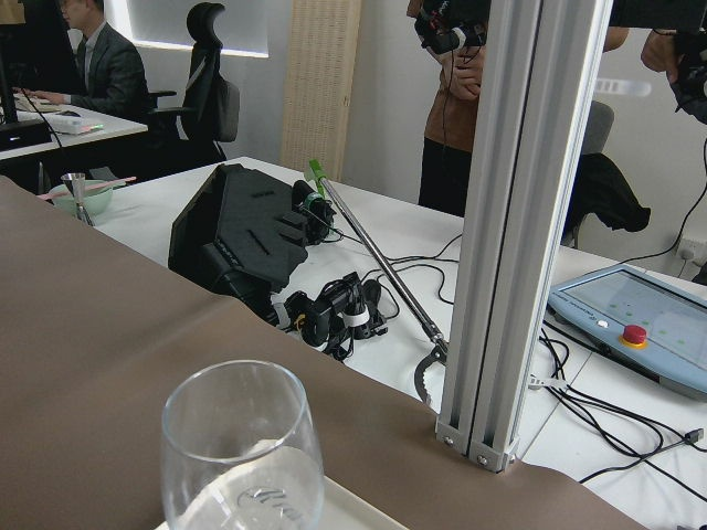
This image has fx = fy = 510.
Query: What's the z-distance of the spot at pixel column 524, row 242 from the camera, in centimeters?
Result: 35.0 centimeters.
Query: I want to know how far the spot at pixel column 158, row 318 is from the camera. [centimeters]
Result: 63.9 centimeters.
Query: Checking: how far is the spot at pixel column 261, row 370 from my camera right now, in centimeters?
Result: 25.4 centimeters.
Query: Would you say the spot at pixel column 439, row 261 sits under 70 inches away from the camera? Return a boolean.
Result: True
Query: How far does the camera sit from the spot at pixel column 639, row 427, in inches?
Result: 24.7 inches.
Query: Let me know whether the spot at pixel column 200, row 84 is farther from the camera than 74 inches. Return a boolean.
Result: True
